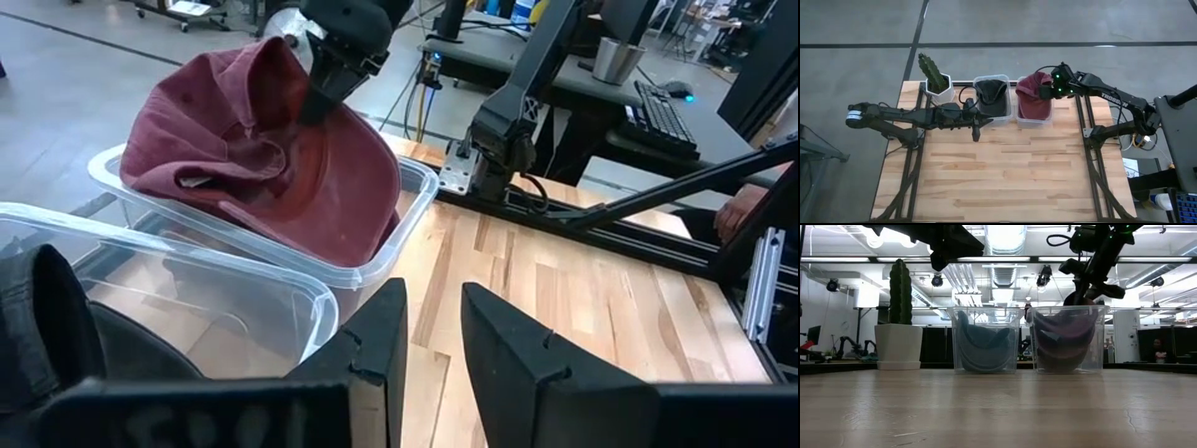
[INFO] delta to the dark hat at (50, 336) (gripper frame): left: 23.1 centimetres, down: 9.4 centimetres, forward: 11.4 centimetres
